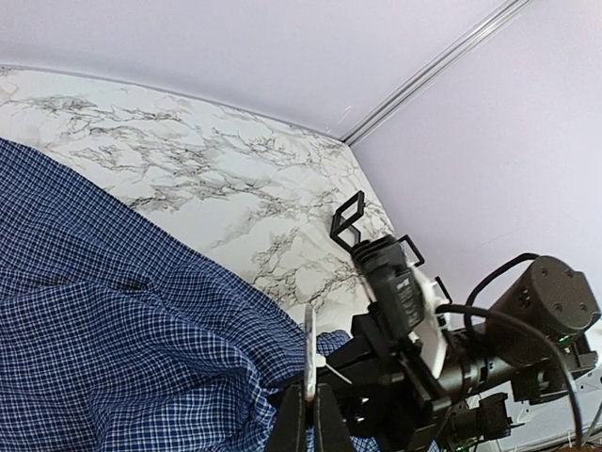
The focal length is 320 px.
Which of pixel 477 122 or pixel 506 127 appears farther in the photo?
pixel 477 122

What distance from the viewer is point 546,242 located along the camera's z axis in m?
0.580

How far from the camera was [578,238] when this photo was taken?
0.527m

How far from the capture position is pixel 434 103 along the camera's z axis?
0.753 metres

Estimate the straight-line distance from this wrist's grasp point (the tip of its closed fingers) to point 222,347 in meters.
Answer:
0.105

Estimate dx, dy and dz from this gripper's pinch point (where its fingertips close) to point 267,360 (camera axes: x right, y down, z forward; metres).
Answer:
(-0.032, 0.047, 0.142)

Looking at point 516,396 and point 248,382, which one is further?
point 516,396

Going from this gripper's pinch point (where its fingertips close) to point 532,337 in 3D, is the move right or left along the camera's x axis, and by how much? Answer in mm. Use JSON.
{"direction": "right", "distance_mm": 133}

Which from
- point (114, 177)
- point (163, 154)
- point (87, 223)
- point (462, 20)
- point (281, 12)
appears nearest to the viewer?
point (87, 223)

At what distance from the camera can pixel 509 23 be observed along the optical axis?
589 millimetres

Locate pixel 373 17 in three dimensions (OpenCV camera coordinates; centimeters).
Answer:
(13.4, -43.1, 52.9)

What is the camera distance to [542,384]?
0.187 m

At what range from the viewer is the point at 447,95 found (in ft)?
2.389

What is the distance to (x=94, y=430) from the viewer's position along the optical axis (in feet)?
0.560

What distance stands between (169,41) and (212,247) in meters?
0.340

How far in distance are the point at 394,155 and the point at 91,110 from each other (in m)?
0.729

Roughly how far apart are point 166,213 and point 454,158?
67.4 centimetres

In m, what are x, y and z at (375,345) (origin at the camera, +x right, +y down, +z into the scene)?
(0.045, 0.075, 0.198)

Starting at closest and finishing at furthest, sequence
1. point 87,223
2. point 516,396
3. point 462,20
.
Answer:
1. point 516,396
2. point 87,223
3. point 462,20

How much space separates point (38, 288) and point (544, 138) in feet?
2.944

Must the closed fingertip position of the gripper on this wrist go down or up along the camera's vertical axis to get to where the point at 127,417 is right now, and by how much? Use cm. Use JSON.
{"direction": "down", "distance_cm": 6.4}

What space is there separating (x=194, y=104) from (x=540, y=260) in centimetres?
54.4

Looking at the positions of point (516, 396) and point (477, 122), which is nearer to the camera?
point (516, 396)

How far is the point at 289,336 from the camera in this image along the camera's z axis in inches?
12.20

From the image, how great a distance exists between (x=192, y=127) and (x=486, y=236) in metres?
0.673

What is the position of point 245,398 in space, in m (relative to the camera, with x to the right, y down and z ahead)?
(-0.038, 0.103, 0.176)

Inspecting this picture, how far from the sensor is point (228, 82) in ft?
1.809
